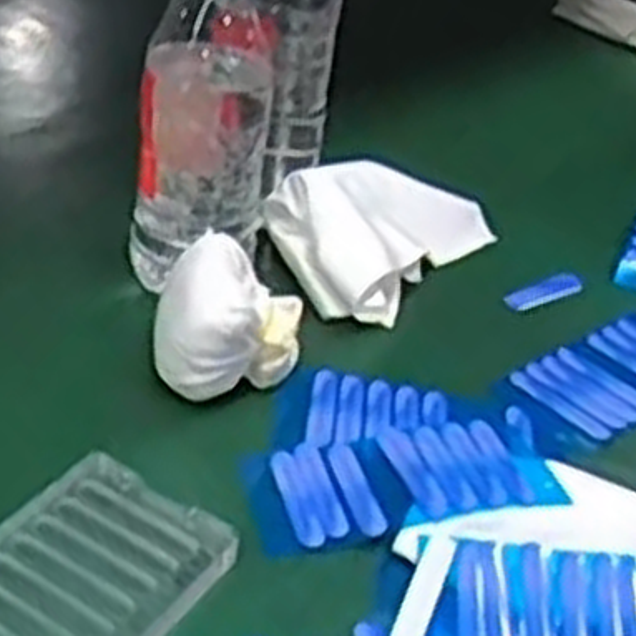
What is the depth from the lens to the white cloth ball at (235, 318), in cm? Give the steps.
Opposite edges: (207, 232), (207, 402)
True span across the line of sight ≈ 7.2 cm
Apparent span = 402 - 232 = 170 px
Focal length ≈ 1280 px
Distance = focal length · true span / apparent span = 1280 · 7.2 / 170 = 54.2 cm
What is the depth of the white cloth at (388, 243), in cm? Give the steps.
Opposite edges: (320, 317), (466, 197)
True span across the line of sight ≈ 9.6 cm
Apparent span = √((466 - 320)² + (317 - 197)²) = 189 px
Distance = focal length · true span / apparent span = 1280 · 9.6 / 189 = 65.0 cm
